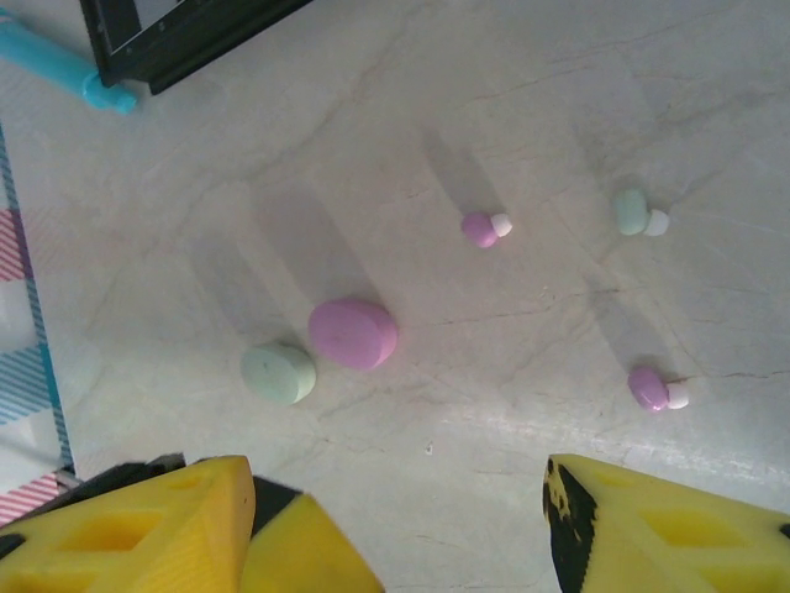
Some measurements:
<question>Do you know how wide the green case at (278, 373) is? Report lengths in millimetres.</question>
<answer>58 mm</answer>
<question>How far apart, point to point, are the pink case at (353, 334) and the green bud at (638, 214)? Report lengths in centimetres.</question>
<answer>17.2 cm</answer>
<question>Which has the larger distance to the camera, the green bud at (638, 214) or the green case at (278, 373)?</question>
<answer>the green case</answer>
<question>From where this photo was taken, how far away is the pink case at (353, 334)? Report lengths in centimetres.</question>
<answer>30.6 cm</answer>
